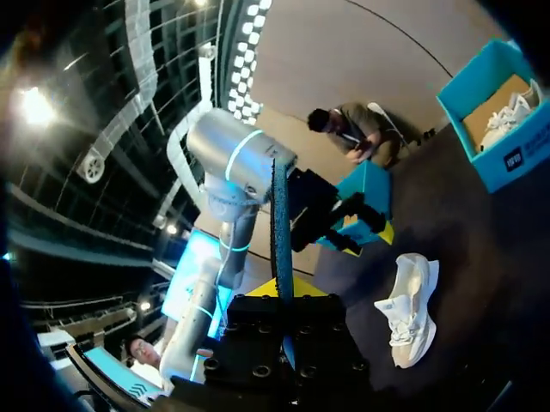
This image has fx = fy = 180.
Between the insole at (281, 227) and the shoe at (413, 305), the one that comes first in depth is the insole.
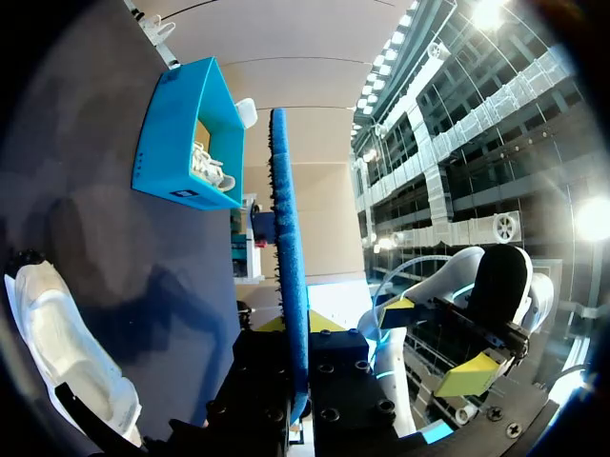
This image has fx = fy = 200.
Between point (272, 296) and point (460, 217), the one that comes first in depth is point (272, 296).
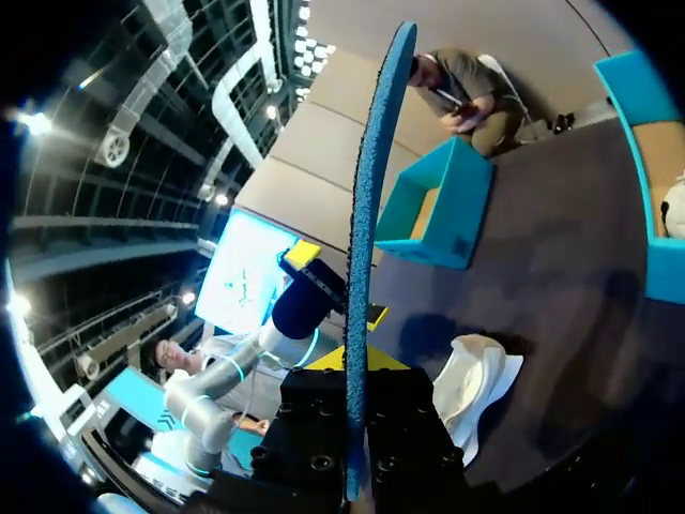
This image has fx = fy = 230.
Between point (318, 187) and point (182, 243), the one that comes first in depth is point (318, 187).
